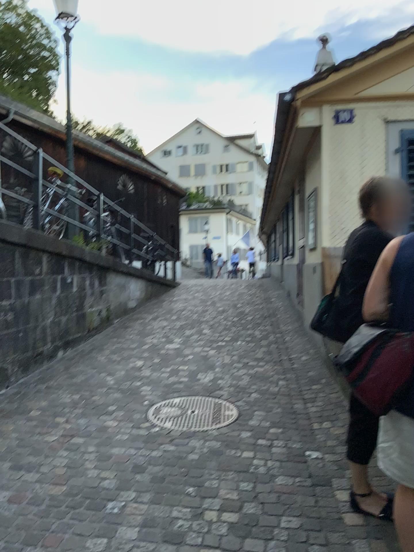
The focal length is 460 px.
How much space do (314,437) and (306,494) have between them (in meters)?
0.76

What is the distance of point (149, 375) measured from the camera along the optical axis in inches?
184

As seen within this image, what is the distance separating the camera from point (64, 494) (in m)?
2.48

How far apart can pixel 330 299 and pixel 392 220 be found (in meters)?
0.49

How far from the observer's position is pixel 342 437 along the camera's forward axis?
10.5 feet

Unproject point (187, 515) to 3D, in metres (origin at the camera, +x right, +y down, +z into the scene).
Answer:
(-0.09, 1.23, 2.30)

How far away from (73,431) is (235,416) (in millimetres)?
1227

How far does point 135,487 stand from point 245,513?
0.64m

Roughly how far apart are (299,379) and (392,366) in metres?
3.07

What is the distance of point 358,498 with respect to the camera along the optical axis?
2330 millimetres

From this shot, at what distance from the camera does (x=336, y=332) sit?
2.37 metres

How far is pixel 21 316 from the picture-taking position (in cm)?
461

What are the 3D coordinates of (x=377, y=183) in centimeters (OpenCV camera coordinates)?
(83, -42, 223)

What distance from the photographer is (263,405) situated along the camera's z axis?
3857mm

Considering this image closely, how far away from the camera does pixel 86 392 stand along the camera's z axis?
416cm

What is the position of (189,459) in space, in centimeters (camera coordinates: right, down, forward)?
(-10, 119, 289)

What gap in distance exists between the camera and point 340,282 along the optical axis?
7.48 ft
